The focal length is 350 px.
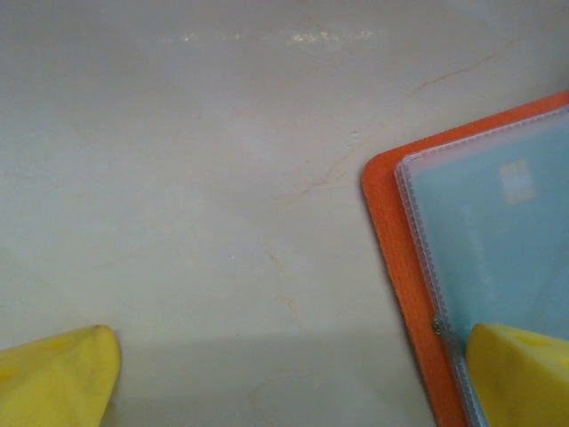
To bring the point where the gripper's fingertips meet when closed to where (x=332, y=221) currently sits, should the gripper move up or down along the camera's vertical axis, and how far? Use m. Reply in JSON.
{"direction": "up", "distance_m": 0.033}

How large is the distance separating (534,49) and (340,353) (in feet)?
0.351

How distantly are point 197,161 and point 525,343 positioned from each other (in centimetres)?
9.1

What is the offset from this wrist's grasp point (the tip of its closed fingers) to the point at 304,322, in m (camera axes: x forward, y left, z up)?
(0.005, -0.004, 0.004)

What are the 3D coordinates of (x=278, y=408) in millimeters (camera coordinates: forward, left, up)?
(98, 2, -55)

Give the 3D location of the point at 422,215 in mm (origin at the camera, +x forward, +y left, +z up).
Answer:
(98, -39, -1)

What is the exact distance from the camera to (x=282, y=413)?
98 millimetres

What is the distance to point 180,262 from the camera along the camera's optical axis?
0.096 m

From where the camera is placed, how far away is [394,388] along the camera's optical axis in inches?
3.95

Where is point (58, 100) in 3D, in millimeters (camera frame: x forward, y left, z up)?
(93, 61, 30)

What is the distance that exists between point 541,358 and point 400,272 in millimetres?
37

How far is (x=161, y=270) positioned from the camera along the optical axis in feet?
0.312

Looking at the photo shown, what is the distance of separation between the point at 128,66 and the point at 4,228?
0.054m

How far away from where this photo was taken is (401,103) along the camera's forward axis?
0.100 metres

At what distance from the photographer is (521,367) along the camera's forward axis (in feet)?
0.241

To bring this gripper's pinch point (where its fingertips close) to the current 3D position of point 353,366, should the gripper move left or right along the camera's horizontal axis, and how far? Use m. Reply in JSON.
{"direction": "right", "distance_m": 0.018}

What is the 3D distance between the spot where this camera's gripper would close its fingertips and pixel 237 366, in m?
0.017

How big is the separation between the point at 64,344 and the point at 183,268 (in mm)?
32

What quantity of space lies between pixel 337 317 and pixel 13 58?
0.112 m

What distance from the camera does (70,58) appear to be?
0.093 m

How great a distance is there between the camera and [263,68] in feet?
0.319

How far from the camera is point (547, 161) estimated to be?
0.327 ft
